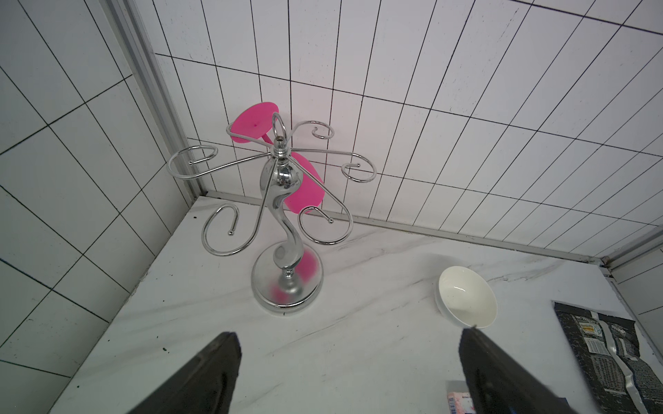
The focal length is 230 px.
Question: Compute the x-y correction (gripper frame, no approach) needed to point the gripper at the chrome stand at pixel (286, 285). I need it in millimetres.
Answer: left by 107 mm, down by 251 mm

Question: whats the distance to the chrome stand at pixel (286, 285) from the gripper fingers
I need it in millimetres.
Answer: 394 mm

